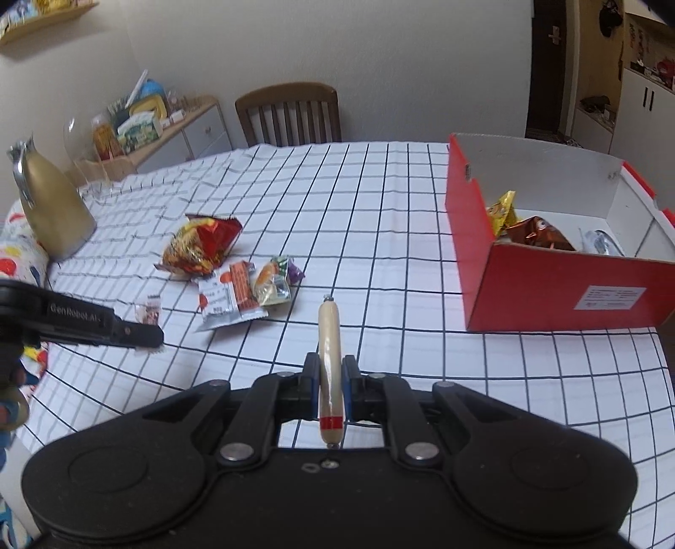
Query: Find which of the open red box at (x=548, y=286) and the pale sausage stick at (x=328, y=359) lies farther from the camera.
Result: the open red box
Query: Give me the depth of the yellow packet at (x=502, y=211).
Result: around 13.1 inches
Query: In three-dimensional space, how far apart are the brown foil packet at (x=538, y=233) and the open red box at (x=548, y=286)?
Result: around 3.9 inches
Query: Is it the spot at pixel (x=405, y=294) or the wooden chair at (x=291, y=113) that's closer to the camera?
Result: the spot at pixel (x=405, y=294)
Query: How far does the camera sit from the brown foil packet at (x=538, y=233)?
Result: around 10.9 inches
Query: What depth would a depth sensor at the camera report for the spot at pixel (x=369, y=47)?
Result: around 35.5 inches
